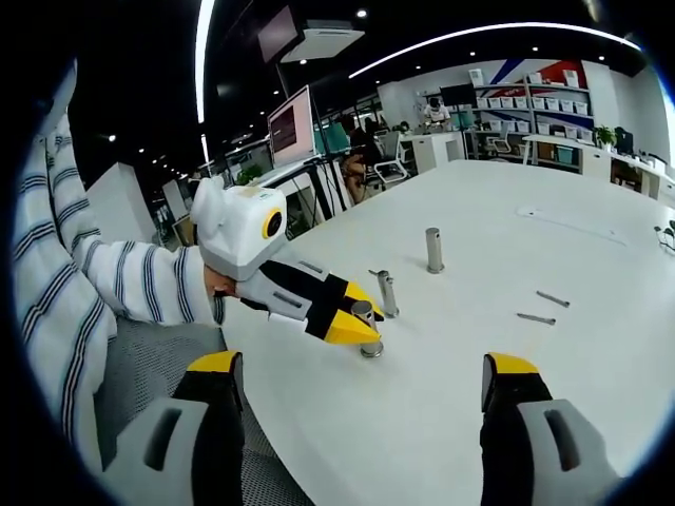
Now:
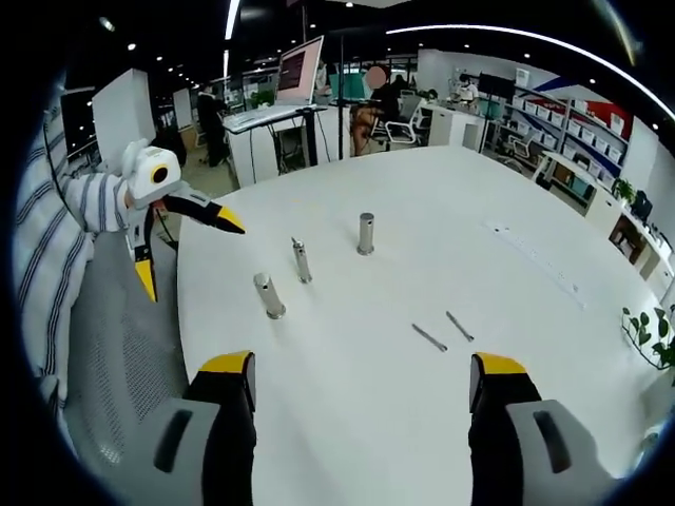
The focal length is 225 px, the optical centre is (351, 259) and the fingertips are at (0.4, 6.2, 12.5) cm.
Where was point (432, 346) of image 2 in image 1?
[541, 324]
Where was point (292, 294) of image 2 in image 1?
[386, 330]
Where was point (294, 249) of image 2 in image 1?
[380, 280]
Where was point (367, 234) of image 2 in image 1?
[436, 249]
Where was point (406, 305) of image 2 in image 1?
[498, 299]
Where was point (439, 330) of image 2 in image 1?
[538, 308]
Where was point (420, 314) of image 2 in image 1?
[515, 302]
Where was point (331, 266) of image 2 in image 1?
[412, 292]
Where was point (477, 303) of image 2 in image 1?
[553, 274]
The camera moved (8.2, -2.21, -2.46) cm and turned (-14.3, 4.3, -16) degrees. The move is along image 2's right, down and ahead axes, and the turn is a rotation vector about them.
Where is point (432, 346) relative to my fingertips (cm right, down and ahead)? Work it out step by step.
In image 1: (541, 324)
Lens distortion: too large to triangulate
Depth by eye ≈ 23.4 cm
Right of the camera ≈ 9.3 cm
Down from the camera ≈ 10.1 cm
Offset = (right, down, depth) - fingertips = (9.3, 10.1, 23.4) - (0.4, 6.2, 12.5) = (8.9, 3.9, 10.9) cm
Between the fingers? no
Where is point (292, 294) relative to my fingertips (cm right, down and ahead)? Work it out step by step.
In image 1: (386, 330)
Lens distortion: small
Corrected for the turn = (386, 330) rotated by (14.3, -4.3, 16) degrees = (356, 276)
Parallax in x = 356 - 292 = 64 px
Pixels from centre = 356 - 351 = 5 px
Depth = (focal length * move right - pixels from centre * move ahead) / parallax = (225 * 8.2 - 5 * (-2.46)) / 64 = (1845 - (-12.3)) / 64 = 1857.3 / 64 = 29.0 cm
Right of the camera ≈ -7.9 cm
Down from the camera ≈ 4.7 cm
Offset = (right, down, depth) - fingertips = (-7.9, 4.7, 29.0) - (0.4, 6.2, 12.5) = (-8.3, -1.5, 16.5) cm
Between the fingers? no
